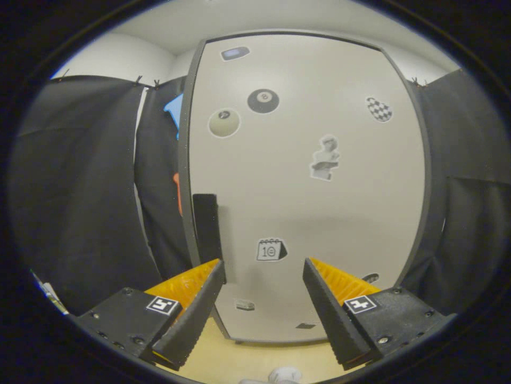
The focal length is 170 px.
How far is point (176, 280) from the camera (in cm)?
9.7
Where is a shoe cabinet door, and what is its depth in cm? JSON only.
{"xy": [307, 187], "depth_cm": 21.6}
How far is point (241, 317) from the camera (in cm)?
28.2
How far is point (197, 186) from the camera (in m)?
0.236
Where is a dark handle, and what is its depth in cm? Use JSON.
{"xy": [205, 226], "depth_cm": 22.4}
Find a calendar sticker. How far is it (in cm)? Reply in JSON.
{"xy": [271, 249], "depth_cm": 23.9}
